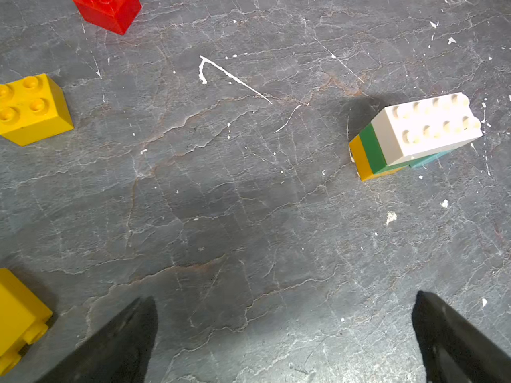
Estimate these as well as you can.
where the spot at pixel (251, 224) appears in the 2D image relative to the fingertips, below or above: above
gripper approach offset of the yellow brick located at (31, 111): 9.7 cm
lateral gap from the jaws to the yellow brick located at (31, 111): 15.5 cm left
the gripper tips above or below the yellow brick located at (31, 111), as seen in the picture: below
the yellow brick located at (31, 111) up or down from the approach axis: up
